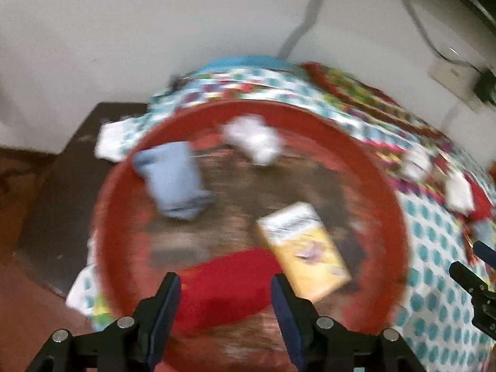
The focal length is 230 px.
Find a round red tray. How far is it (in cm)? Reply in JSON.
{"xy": [400, 219], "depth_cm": 20.2}
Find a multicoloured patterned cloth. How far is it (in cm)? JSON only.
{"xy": [372, 106], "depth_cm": 33.7}
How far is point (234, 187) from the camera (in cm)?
25.4
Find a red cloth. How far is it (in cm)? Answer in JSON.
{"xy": [229, 291], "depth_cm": 16.2}
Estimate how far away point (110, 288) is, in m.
0.173
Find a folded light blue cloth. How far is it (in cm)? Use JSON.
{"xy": [172, 182], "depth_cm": 20.5}
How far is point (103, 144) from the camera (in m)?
0.462
